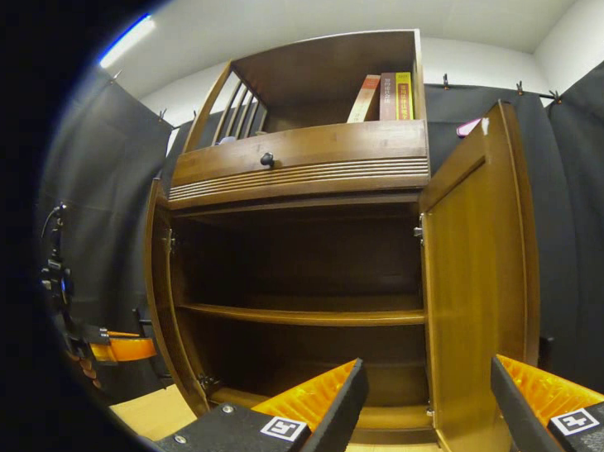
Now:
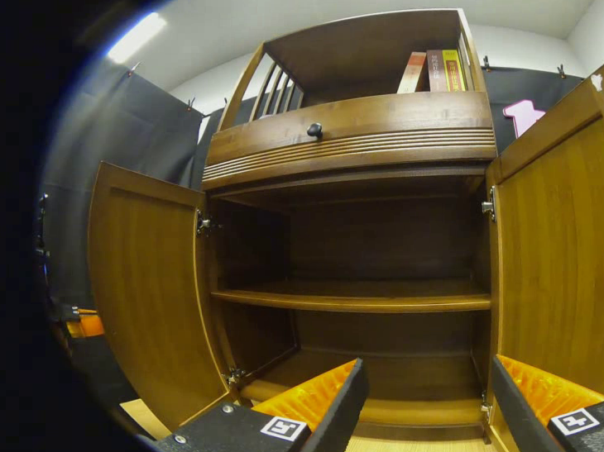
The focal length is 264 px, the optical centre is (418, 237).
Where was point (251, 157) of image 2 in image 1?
[212, 181]
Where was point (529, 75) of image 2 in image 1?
[487, 93]
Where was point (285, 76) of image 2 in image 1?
[250, 94]
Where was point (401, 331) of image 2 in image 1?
[356, 343]
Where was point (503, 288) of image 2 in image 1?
[431, 305]
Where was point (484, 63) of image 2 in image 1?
[443, 81]
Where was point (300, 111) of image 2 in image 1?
[258, 137]
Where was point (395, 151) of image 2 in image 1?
[338, 180]
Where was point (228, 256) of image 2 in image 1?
[193, 272]
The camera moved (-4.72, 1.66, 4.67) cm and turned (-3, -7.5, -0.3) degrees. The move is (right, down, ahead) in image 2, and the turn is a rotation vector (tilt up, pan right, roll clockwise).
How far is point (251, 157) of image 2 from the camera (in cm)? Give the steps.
Same point in image 1: (212, 181)
Lens distortion: too large to triangulate
Estimated depth ≈ 39.6 cm
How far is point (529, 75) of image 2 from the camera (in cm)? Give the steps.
Same point in image 1: (487, 93)
Lens distortion: too large to triangulate
Estimated depth ≈ 99.6 cm
